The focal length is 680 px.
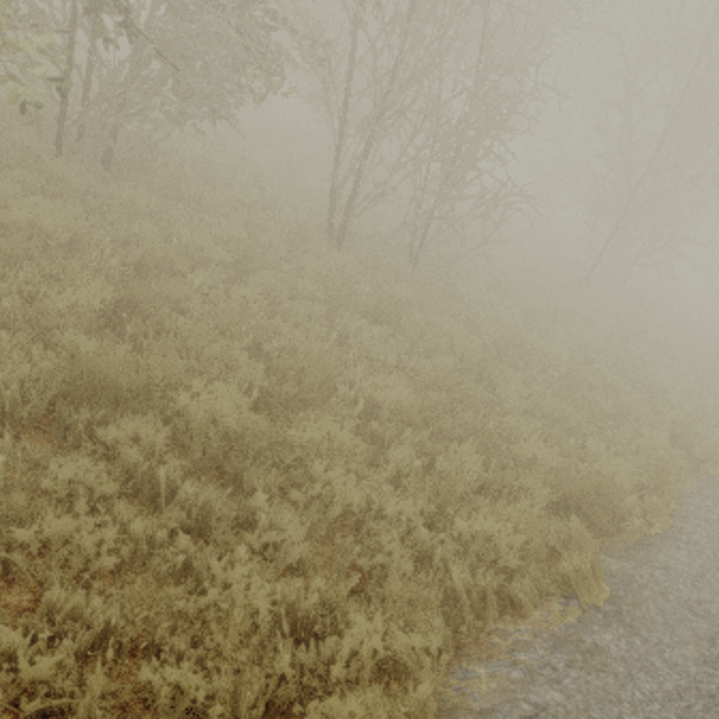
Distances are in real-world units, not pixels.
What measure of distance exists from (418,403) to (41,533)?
412 centimetres

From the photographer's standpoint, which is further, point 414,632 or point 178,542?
point 178,542

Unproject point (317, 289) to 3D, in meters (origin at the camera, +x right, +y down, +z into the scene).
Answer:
(-0.53, -0.93, 10.38)

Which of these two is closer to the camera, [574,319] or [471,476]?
[471,476]

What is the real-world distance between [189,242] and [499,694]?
777 centimetres

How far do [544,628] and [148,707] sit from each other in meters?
2.69

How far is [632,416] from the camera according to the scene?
1082 centimetres

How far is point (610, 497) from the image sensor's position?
711 centimetres

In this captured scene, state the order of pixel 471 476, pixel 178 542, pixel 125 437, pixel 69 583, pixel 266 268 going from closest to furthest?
pixel 69 583 < pixel 178 542 < pixel 125 437 < pixel 471 476 < pixel 266 268

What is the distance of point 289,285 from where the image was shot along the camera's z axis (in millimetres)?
10683

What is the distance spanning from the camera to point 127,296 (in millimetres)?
7416

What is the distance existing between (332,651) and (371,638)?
24 centimetres

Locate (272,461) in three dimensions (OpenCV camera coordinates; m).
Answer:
(-0.70, 0.88, 5.83)

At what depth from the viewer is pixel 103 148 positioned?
40.9ft

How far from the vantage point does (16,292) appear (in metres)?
7.05

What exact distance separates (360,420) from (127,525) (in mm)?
3704

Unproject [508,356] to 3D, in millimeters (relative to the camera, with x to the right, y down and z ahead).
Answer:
(2674, -11, 12008)

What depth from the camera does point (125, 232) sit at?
376 inches

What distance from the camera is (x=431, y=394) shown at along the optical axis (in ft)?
24.7

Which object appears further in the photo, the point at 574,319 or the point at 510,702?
the point at 574,319

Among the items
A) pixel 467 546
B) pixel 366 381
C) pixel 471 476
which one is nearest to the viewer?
pixel 467 546

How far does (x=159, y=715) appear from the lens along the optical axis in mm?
3412
